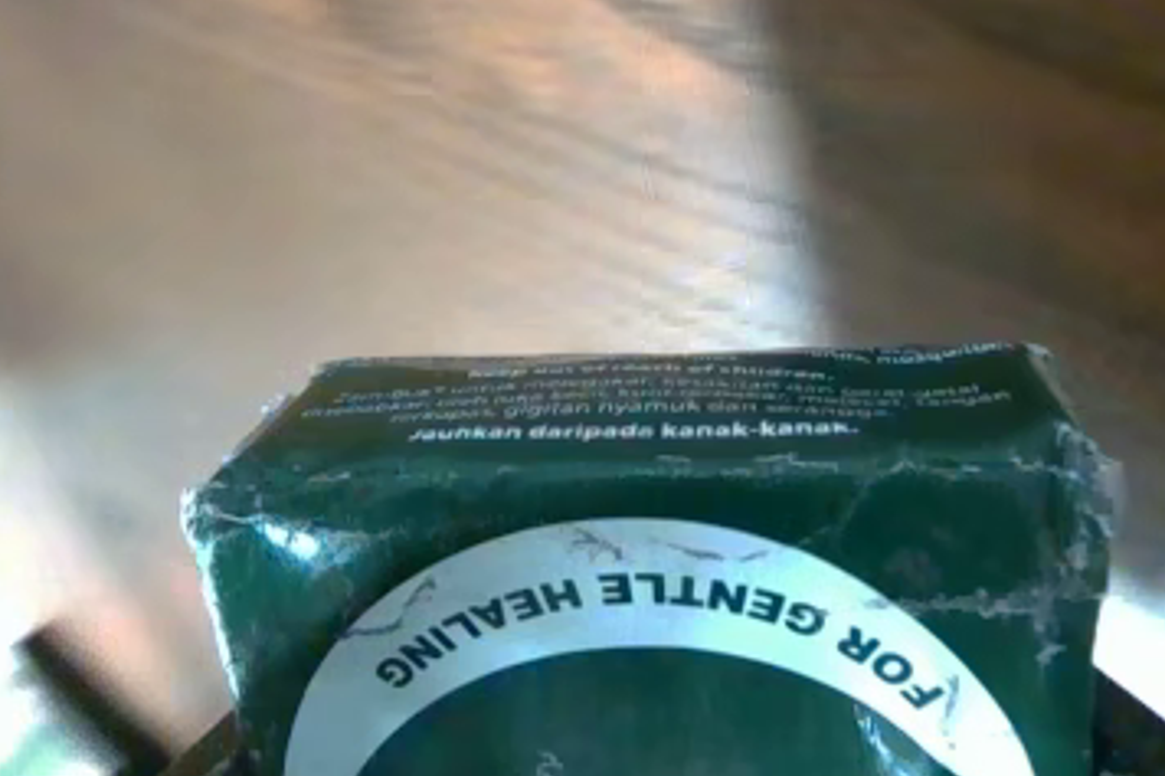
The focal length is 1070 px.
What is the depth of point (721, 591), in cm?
6.9
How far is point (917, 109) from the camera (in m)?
0.101
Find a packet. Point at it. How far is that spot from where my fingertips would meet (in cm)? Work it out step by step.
Where the fingertips would meet: at (629, 755), depth ~ 9.5 cm
Packet: at (659, 604), depth ~ 7.0 cm
Forward = object depth - fingertip depth = 7.0 - 9.5 = -2.5 cm
Right of the fingertips ~ 0.2 cm
Down from the fingertips ~ -1.9 cm
Distance = sqrt(forward**2 + right**2 + down**2) = sqrt((-2.5)**2 + 0.2**2 + (-1.9)**2) = 3.1 cm
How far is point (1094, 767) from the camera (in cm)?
7.1
